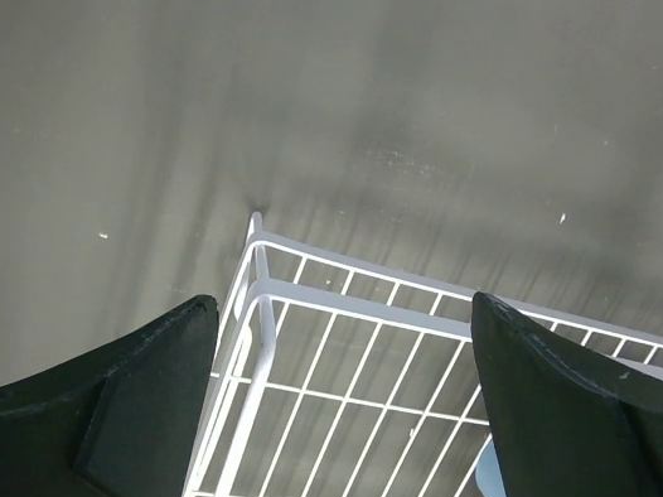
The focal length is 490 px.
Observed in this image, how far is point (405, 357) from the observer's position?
0.335 metres

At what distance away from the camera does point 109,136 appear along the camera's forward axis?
251 mm

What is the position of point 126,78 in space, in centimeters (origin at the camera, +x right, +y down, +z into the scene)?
(-10.1, -8.4, 24.3)

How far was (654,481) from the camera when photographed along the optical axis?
0.194ft

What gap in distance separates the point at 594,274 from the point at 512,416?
0.265 m

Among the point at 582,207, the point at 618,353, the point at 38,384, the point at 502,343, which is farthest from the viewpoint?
the point at 618,353

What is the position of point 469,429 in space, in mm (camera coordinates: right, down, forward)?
(104, 137, 371)

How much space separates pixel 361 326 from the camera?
12.56 inches

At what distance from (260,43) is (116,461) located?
0.212 metres

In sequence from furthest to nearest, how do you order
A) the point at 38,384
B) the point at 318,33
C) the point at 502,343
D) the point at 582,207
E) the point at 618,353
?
the point at 618,353, the point at 582,207, the point at 318,33, the point at 502,343, the point at 38,384

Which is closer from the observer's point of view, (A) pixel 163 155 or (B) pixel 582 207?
(A) pixel 163 155

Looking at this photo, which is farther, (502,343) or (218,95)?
(218,95)

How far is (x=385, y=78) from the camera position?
26.2 centimetres

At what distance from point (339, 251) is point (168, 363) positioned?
193 mm

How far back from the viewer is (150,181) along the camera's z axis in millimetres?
263

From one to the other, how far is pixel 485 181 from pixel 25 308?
27.7 centimetres

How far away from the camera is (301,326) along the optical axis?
1.023ft

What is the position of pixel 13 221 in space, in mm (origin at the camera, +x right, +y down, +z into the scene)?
(-168, -14, 260)

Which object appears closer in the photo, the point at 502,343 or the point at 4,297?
the point at 502,343

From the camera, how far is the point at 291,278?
299mm

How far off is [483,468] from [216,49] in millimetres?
299

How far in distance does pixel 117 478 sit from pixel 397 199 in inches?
8.96

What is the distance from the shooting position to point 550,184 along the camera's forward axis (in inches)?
11.91
